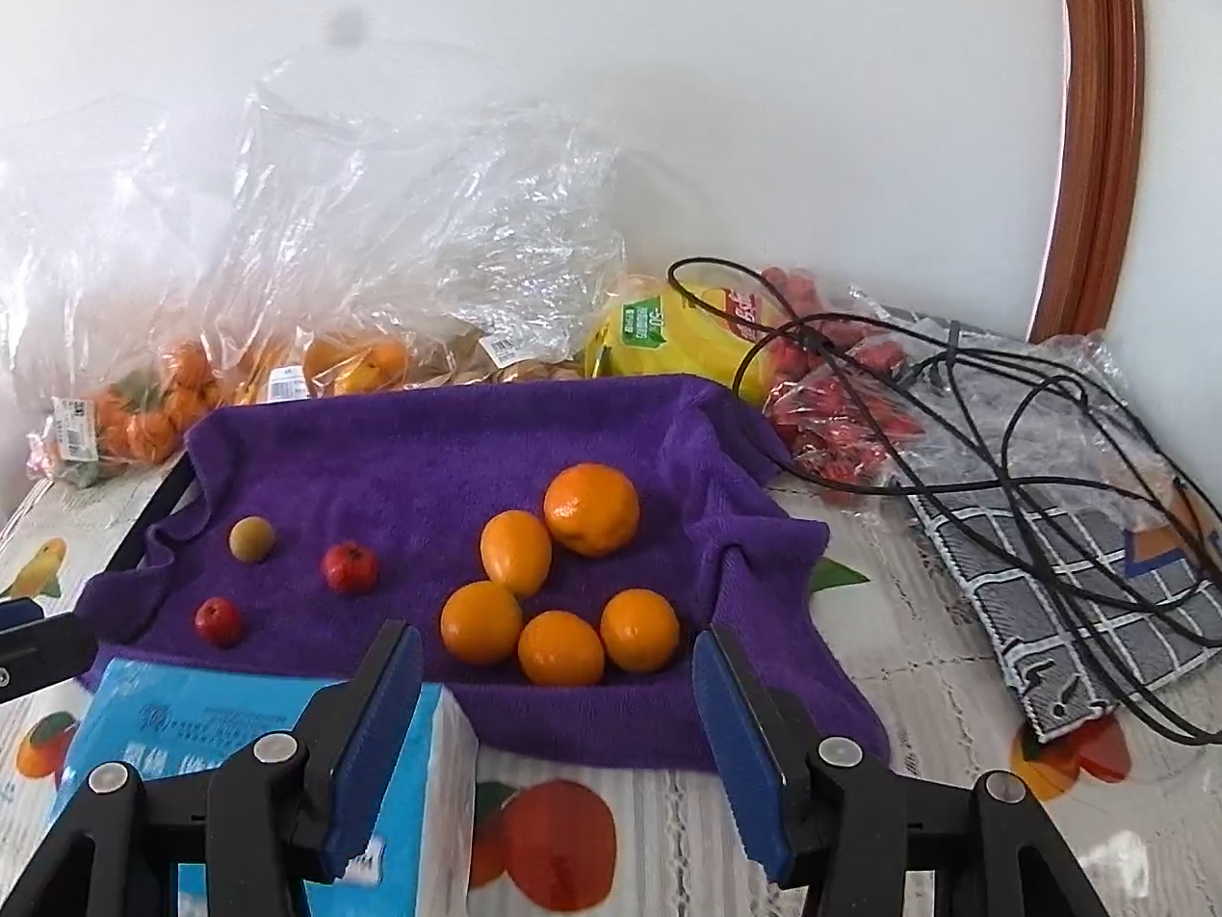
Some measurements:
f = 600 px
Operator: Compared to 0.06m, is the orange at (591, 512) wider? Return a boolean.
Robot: false
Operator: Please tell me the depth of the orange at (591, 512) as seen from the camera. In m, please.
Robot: 0.262m
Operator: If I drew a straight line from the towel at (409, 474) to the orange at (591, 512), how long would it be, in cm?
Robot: 13.4cm
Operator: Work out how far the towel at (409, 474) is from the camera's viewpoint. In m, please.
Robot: 0.346m
